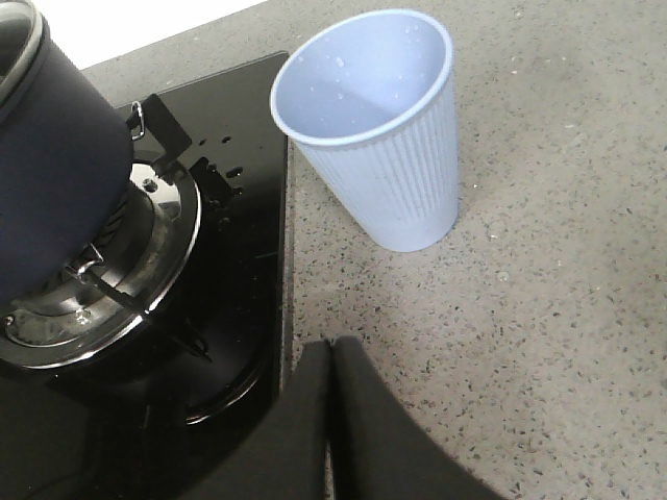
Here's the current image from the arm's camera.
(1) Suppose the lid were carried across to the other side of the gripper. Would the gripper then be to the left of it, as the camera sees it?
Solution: yes
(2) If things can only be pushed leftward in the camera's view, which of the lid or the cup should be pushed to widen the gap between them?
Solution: the lid
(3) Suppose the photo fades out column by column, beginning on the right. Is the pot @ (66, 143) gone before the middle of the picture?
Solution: no
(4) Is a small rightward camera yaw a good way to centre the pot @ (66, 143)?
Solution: no
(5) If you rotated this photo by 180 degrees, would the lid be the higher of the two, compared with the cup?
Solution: no
